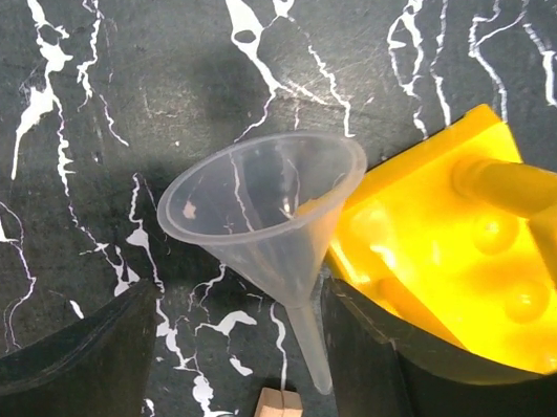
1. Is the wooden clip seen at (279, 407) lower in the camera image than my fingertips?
yes
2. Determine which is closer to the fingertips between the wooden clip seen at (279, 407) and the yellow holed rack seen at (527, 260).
the wooden clip
